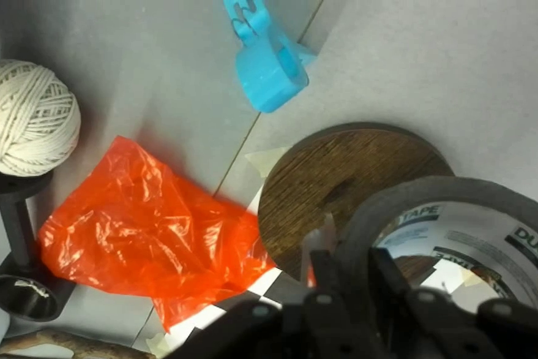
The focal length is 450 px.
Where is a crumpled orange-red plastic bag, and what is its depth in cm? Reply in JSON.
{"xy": [146, 226], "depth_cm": 38.9}
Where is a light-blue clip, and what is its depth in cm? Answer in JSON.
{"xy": [268, 70], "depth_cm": 21.5}
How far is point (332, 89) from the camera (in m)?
0.332
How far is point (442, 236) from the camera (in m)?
0.207
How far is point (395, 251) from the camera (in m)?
0.216
